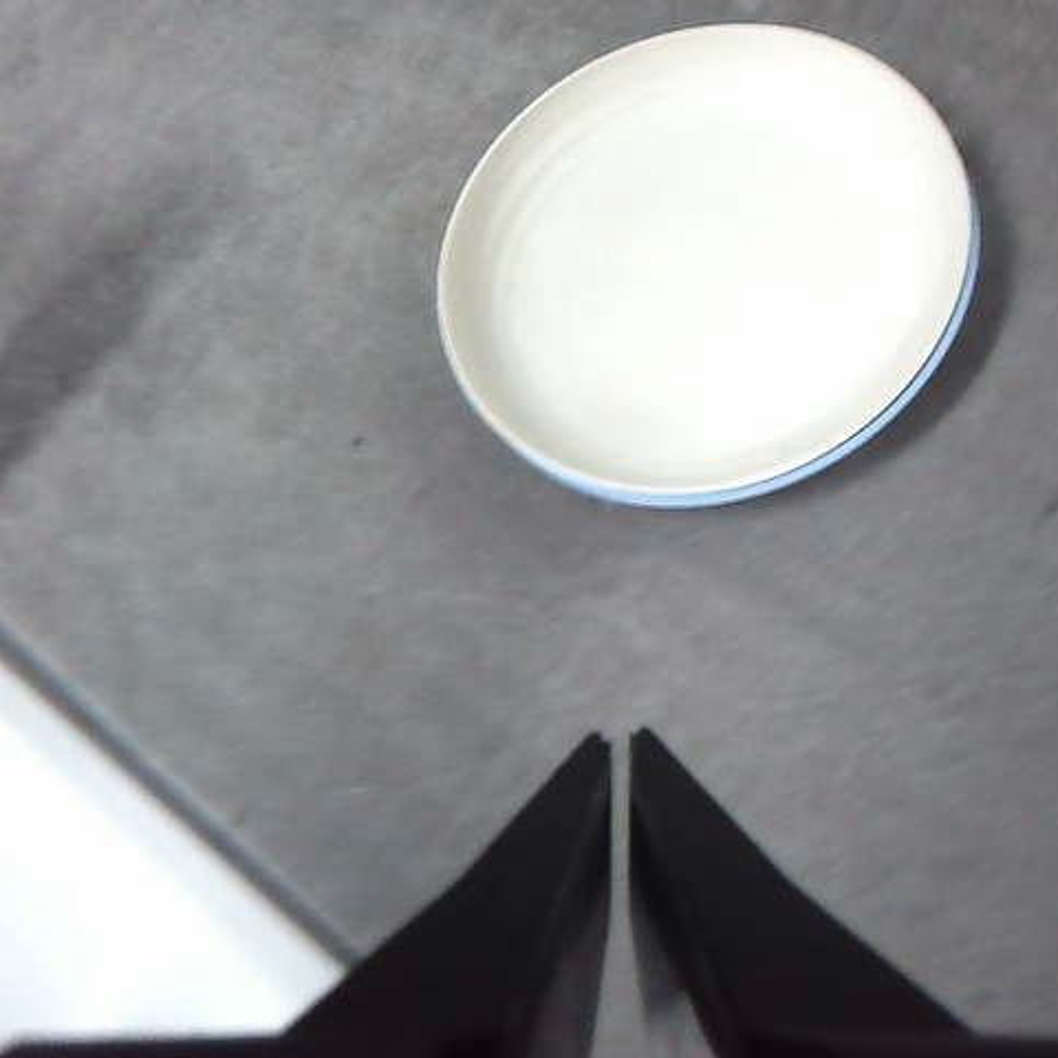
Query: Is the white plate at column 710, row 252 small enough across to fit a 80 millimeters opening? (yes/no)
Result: no
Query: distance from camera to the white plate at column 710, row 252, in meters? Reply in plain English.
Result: In this image, the depth of the white plate at column 710, row 252 is roughly 0.406 meters.
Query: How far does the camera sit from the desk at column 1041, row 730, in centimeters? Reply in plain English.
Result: From the lens, the desk at column 1041, row 730 is about 31.1 centimeters away.
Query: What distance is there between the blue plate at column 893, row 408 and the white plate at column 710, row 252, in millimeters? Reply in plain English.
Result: The segment joining the blue plate at column 893, row 408 and the white plate at column 710, row 252 has a length of 112 millimeters.
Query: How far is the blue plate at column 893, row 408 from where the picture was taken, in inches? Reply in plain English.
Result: The distance from the camera to the blue plate at column 893, row 408 is 13.4 inches.
